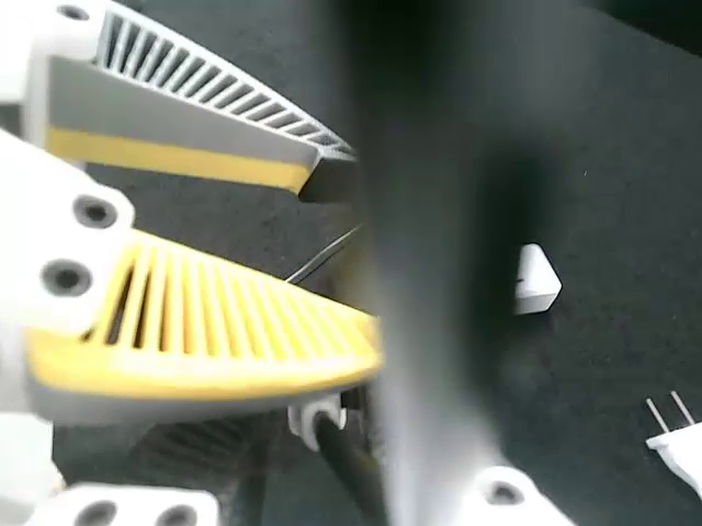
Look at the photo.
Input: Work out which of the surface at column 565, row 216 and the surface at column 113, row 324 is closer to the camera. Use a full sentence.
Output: Between the surface at column 565, row 216 and the surface at column 113, row 324, the one that comes first in depth is the surface at column 113, row 324.
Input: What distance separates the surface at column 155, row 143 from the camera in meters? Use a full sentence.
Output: The camera sees the surface at column 155, row 143 at a depth of 0.102 meters.
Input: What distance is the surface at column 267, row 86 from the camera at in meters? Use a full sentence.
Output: From where the picture was taken, the surface at column 267, row 86 is about 0.339 meters away.
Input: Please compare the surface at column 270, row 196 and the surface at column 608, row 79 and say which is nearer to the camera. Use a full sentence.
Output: Between the surface at column 270, row 196 and the surface at column 608, row 79, the lens is nearest to the surface at column 270, row 196.
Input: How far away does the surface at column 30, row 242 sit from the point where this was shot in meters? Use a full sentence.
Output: The depth of the surface at column 30, row 242 is 0.057 meters.
